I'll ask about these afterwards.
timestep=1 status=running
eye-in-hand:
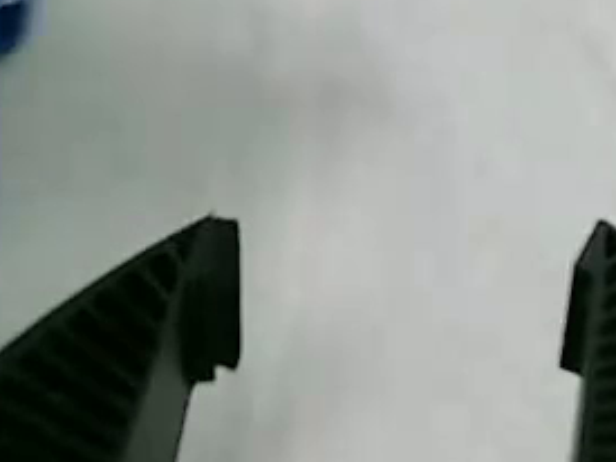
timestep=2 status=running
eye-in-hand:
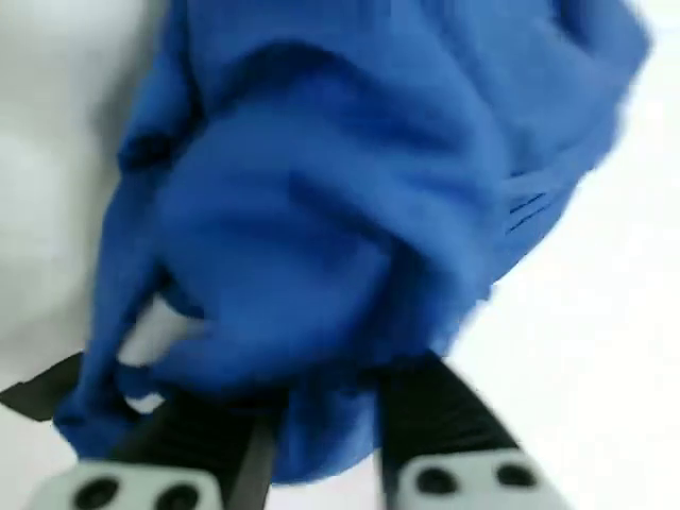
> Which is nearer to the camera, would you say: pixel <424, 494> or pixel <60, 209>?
pixel <424, 494>
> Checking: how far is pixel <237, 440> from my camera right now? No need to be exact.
0.09 m
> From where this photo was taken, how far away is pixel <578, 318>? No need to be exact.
0.18 m
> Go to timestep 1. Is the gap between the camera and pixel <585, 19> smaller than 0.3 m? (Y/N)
Y
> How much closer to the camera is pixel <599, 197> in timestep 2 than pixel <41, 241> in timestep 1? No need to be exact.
0.03 m
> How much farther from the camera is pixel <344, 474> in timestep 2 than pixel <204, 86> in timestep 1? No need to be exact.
0.03 m
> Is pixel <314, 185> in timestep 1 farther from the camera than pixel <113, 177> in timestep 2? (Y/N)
Y
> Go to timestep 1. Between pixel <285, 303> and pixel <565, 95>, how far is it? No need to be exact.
0.06 m
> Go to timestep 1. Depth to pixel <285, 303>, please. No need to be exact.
0.18 m
